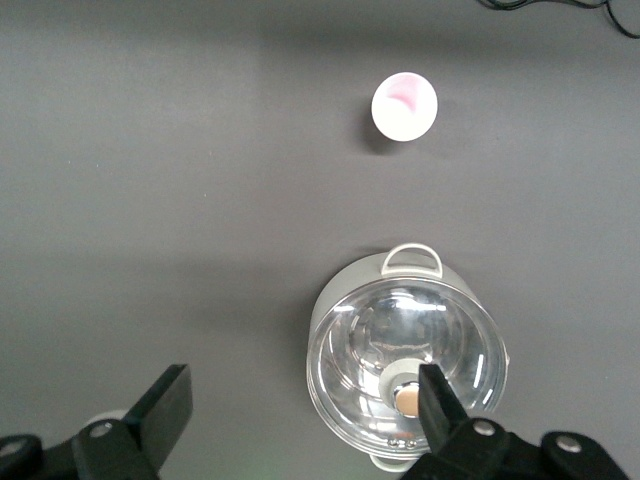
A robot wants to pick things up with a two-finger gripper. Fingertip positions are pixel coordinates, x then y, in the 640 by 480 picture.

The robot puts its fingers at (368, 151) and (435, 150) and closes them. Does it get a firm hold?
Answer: No

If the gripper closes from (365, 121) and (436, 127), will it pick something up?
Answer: Yes

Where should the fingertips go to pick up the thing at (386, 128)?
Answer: [[412, 146], [420, 73]]

